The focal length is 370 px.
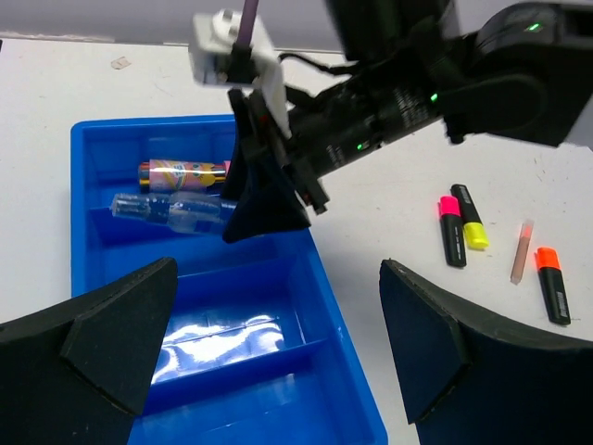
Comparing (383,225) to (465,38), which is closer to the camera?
(465,38)

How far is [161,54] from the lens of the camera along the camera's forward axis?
571mm

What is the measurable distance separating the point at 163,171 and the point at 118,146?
0.054 meters

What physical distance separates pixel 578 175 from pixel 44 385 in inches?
31.68

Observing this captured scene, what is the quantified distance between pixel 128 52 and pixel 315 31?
33.3 cm

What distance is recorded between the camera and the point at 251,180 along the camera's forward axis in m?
0.257

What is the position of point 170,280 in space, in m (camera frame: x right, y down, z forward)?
(-0.047, 0.021, 0.143)

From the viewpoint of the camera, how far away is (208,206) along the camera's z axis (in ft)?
1.004

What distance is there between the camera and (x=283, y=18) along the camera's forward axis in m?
0.636

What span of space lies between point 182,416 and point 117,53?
0.519m

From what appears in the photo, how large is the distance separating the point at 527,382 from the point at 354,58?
22.8cm

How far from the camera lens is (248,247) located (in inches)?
16.06

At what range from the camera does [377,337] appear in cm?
38.6

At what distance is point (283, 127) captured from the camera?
0.237 metres

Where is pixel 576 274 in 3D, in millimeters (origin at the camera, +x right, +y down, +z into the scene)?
(400, 68, 501)

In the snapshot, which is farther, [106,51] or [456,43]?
[106,51]

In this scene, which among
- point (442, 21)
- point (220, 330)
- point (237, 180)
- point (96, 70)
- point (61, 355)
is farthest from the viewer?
point (96, 70)

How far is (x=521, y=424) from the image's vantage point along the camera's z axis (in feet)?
0.201

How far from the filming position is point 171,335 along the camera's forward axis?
34.0 cm

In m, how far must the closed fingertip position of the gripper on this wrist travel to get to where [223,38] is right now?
0.129

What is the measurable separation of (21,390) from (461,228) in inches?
19.93

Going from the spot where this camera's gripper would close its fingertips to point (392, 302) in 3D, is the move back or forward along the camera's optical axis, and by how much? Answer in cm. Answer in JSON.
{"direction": "back", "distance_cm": 2.1}

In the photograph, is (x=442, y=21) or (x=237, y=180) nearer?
(x=442, y=21)

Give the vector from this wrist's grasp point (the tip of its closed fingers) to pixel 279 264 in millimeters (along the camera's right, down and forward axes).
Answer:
(-5, 21, 203)

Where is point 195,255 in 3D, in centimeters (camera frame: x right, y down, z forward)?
(-10.1, 3.1, 38.9)

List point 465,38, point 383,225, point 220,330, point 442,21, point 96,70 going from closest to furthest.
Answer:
point 442,21 → point 465,38 → point 220,330 → point 383,225 → point 96,70

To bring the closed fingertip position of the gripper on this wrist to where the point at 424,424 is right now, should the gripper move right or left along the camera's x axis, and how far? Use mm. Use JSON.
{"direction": "right", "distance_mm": 42}
